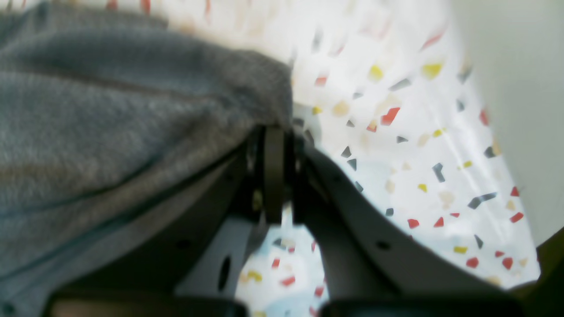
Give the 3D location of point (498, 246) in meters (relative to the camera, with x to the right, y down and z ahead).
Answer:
(0.166, 0.068, 0.183)

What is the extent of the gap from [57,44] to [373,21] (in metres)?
0.200

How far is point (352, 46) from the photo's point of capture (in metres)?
0.174

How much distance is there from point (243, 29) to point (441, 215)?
0.203 meters

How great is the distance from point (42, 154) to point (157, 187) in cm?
6.9

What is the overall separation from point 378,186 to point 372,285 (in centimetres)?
13.9

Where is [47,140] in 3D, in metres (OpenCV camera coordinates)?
(-0.139, -0.011, 0.141)

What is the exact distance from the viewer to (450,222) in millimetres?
183

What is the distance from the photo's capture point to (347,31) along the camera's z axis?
0.566ft

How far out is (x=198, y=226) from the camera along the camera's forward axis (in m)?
0.063

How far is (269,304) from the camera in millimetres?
197

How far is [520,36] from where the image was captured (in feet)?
0.553

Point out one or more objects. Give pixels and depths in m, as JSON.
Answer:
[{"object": "t-shirt", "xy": [109, 114], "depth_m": 0.139}]

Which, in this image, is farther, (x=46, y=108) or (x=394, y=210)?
(x=394, y=210)

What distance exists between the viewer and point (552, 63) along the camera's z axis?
17.0cm

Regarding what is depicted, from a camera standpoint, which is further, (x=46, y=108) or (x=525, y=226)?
(x=525, y=226)

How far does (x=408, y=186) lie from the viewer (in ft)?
0.599
